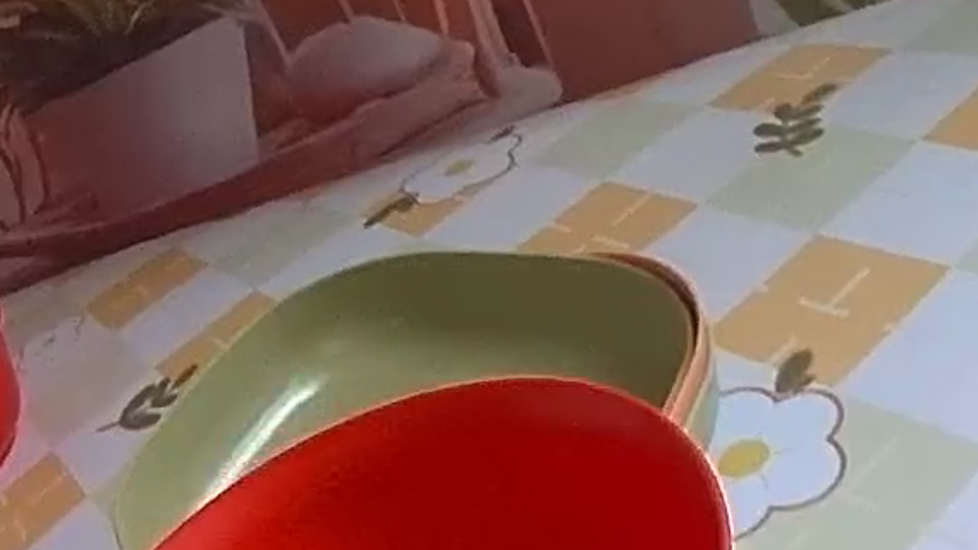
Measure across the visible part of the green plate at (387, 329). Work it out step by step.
Real size ≈ 16.3 cm
Edges: (147, 435), (696, 314)
Size in the image = √((696 − 147)² + (435 − 314)²) = 562 px
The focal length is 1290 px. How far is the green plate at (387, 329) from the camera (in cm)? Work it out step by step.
Distance = focal length × real size / size in the image = 1290 × 16.3 / 562 = 37.4 cm
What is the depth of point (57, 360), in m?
0.57
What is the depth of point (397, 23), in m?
0.69
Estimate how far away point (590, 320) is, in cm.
38.3
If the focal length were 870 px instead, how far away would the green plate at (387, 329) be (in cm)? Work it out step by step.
Distance = focal length × real size / size in the image = 870 × 16.3 / 562 = 25.2 cm
